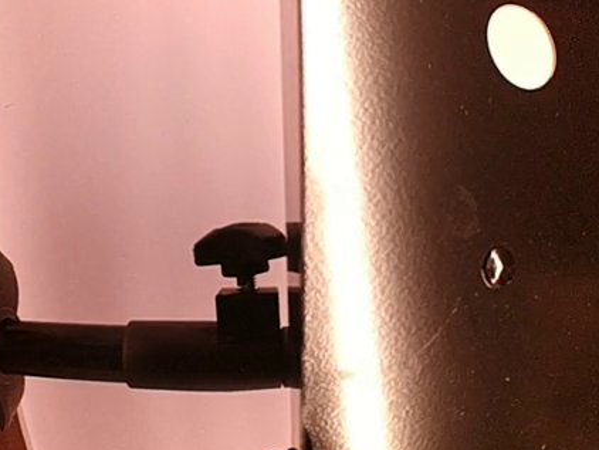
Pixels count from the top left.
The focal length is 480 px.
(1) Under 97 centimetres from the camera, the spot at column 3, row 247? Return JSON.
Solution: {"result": true}
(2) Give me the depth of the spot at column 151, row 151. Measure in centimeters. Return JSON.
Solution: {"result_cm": 63.9}
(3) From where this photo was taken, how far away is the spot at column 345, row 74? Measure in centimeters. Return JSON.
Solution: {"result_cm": 9.2}
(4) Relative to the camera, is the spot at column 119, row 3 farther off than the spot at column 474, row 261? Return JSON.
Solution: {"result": true}
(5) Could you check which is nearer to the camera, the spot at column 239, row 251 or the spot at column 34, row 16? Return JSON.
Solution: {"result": "spot at column 239, row 251"}
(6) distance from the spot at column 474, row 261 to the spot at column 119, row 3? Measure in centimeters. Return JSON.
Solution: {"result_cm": 71.5}
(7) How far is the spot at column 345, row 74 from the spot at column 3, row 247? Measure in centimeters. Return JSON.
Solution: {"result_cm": 70.6}
